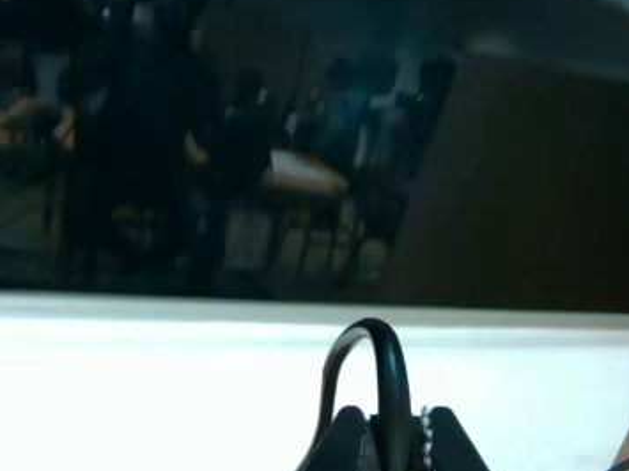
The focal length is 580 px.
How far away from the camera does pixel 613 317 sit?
0.853 meters

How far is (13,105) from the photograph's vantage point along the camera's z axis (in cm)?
52.8

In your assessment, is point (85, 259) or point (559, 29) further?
point (559, 29)

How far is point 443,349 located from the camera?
0.711 meters

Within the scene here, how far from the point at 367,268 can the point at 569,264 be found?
1.069 ft

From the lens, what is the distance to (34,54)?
52.0cm

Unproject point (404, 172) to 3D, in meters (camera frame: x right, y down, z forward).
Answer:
(0.107, -0.073, 0.665)

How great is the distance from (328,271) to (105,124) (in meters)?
0.279

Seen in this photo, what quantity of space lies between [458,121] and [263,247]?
268mm

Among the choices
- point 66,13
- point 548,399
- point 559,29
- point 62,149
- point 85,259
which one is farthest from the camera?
point 548,399

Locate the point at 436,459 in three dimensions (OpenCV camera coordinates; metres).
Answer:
(0.016, 0.029, 0.073)

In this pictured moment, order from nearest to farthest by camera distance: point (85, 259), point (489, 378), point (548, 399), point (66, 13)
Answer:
point (66, 13) → point (85, 259) → point (489, 378) → point (548, 399)

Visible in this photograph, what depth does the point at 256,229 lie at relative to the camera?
63.3cm

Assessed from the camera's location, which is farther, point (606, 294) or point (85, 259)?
point (606, 294)

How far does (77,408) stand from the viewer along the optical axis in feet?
1.849

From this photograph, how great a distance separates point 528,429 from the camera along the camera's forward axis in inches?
33.16

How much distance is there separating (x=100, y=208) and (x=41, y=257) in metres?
0.069

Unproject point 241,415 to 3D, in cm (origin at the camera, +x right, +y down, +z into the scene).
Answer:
(-7.5, 19.3, 63.6)

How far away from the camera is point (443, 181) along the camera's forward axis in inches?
26.96

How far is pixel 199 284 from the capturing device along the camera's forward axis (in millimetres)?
633

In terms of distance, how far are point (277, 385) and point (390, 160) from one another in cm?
27.9

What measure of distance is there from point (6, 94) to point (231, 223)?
0.225 metres

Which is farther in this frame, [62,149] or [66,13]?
[62,149]
